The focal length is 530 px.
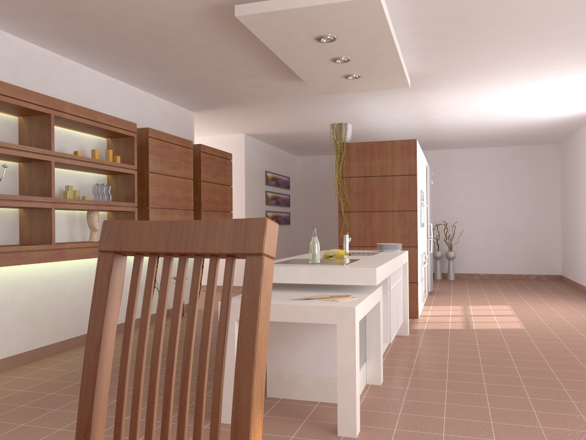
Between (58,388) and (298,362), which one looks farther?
(58,388)

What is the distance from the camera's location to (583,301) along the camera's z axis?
23.4 feet

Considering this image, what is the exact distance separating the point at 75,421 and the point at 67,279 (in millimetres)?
1910

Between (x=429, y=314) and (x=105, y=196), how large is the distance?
151 inches

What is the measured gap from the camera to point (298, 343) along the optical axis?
3.21 m

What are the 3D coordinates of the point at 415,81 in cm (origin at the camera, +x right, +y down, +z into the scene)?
(124, -140, 545)

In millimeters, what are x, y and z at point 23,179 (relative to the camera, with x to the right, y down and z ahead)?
(-1998, -301, 3938)

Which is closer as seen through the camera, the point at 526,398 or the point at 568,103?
the point at 526,398

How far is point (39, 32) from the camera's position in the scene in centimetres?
395

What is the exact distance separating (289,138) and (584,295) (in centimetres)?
507

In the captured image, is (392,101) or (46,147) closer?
(46,147)

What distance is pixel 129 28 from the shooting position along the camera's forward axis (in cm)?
390

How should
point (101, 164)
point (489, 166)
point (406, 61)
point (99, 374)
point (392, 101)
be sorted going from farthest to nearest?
point (489, 166), point (392, 101), point (406, 61), point (101, 164), point (99, 374)

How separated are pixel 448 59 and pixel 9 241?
3.87 meters

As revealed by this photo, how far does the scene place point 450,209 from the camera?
34.1 feet

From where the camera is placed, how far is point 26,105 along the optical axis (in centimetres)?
364

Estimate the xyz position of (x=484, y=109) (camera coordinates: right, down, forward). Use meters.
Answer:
(2.43, -1.40, 6.80)

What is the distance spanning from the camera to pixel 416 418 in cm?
288

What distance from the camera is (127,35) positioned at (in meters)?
4.05

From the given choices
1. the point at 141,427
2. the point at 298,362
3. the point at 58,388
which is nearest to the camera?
the point at 141,427

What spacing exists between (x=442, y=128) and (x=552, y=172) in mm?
3118

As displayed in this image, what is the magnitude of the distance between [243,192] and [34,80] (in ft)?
14.6

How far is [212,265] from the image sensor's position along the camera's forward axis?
32.7 inches
